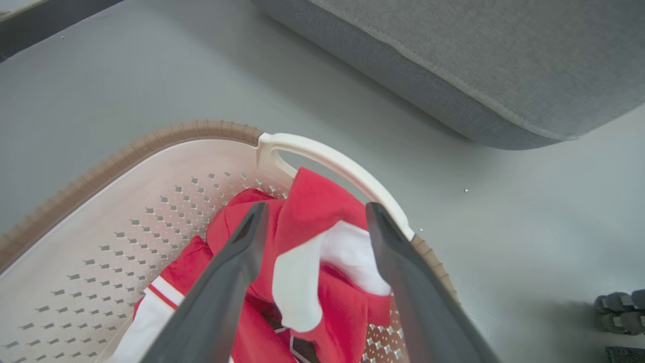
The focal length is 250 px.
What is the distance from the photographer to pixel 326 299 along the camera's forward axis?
4.94 inches

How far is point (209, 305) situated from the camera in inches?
2.46

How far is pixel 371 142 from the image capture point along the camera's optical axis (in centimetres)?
38.8

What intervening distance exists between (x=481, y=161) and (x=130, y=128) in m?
0.548

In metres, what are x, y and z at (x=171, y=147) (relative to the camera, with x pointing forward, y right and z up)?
(0.160, -0.101, 0.031)

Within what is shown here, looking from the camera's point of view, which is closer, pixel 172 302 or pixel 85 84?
pixel 172 302

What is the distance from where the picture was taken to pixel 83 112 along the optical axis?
12.98 inches

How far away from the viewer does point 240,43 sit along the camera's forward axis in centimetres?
42.9

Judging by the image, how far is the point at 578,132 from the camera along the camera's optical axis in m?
0.261

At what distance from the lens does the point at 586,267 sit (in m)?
0.370

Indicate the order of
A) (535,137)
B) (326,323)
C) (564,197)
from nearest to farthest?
(326,323) → (535,137) → (564,197)

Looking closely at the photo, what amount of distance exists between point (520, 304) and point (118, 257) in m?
0.470

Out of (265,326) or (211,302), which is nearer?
(211,302)

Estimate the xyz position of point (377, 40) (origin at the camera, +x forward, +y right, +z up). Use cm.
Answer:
(29.9, 6.9, 19.1)

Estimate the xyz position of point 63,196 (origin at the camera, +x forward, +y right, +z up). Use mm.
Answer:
(130, -146, -2)

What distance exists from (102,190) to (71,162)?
0.816 ft

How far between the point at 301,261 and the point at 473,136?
0.344 metres

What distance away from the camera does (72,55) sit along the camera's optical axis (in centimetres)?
36.2

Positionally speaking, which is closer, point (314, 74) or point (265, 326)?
point (265, 326)

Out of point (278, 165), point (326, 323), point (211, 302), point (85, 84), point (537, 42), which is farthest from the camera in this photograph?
point (85, 84)

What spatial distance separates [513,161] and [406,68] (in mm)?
280

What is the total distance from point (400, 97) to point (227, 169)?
0.360 meters

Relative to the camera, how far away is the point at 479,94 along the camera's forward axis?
10.75 inches
